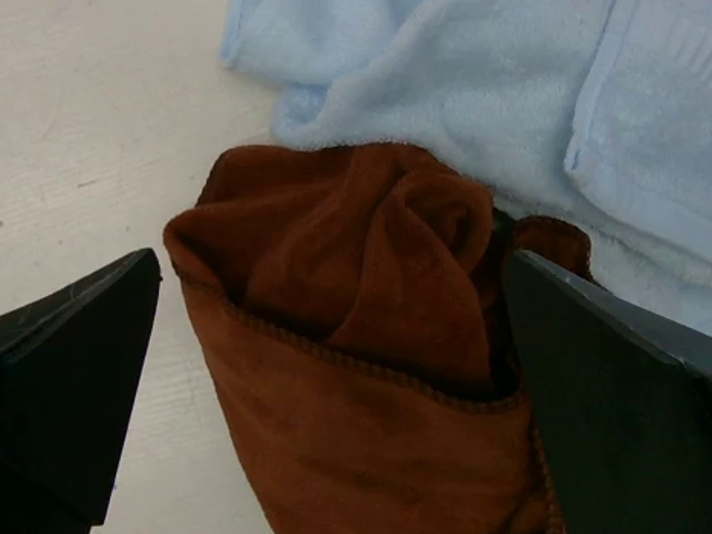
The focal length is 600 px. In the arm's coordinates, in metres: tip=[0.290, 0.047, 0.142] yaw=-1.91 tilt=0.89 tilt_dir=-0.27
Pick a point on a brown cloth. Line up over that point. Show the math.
Brown cloth: pixel (339, 269)
Spot straight below the gripper: (350, 243)
Offset right in the image ≈ -0.004 m
Offset up in the image ≈ -0.010 m
Image right, in the arm's axes = (cos(yaw), sin(yaw)) = (cos(-1.91), sin(-1.91)) = (-0.333, -0.943)
Image up, in the arm's axes = (-sin(yaw), cos(yaw)) = (0.943, -0.333)
Move = offset right × image right + offset up × image up = -0.004 × (-0.333, -0.943) + (-0.010) × (0.943, -0.333) = (-0.008, 0.007) m
Goal = tip + move = (0.290, 0.047) + (-0.008, 0.007) = (0.282, 0.054) m
Distance to move = √((-0.008)² + 0.007²) = 0.011 m
Lined up before the move (within 0.02 m)? 0.011 < 0.02, so yes
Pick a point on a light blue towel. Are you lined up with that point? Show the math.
Light blue towel: pixel (443, 2)
Spot straight below the gripper: (350, 243)
Offset right in the image ≈ 0.034 m
Offset up in the image ≈ 0.087 m
Image right, in the arm's axes = (cos(yaw), sin(yaw)) = (cos(-1.91), sin(-1.91)) = (-0.333, -0.943)
Image up, in the arm's axes = (-sin(yaw), cos(yaw)) = (0.943, -0.333)
Move = offset right × image right + offset up × image up = 0.034 × (-0.333, -0.943) + 0.087 × (0.943, -0.333) = (0.071, -0.061) m
Goal = tip + move = (0.290, 0.047) + (0.071, -0.061) = (0.361, -0.014) m
Distance to move = √(0.071² + (-0.061)²) = 0.094 m
Lined up (within 0.02 m)? 0.094 ≥ 0.02, so no
